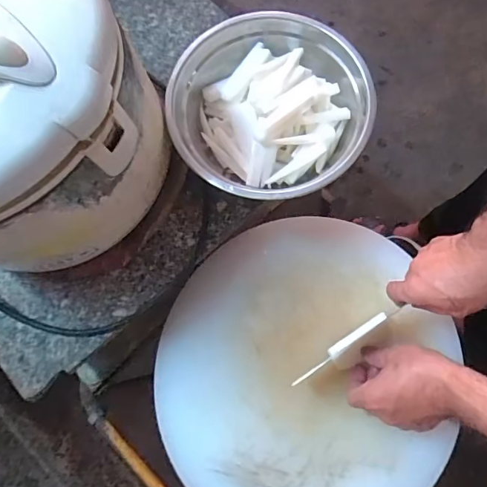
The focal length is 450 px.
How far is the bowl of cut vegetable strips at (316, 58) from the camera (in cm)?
53.1
